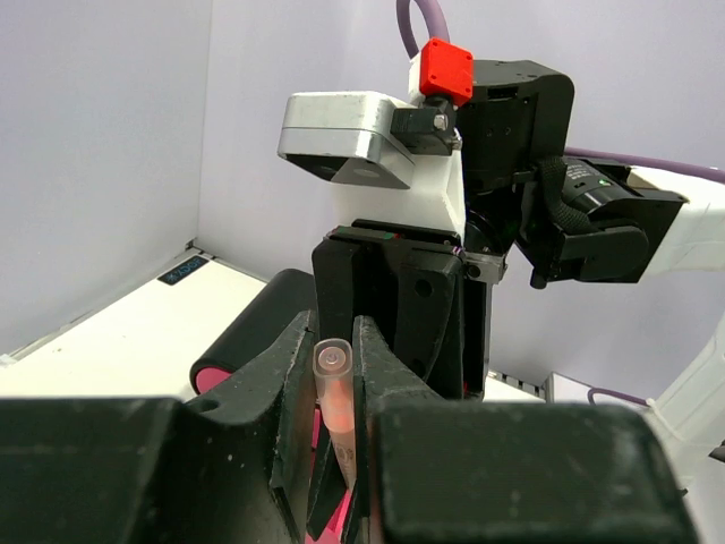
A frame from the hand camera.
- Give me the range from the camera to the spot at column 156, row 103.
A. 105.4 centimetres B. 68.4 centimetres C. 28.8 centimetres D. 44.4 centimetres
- B.
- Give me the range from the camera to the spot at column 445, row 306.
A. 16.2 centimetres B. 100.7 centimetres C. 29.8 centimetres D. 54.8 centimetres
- A.
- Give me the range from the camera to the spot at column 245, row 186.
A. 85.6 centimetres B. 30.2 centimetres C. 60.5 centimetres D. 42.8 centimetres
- A.
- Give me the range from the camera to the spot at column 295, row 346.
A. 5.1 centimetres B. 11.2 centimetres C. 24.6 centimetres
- B.
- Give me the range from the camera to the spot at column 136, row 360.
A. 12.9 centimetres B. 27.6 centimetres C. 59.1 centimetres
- C.
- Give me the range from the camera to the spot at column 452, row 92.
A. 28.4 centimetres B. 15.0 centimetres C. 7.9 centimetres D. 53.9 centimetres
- B.
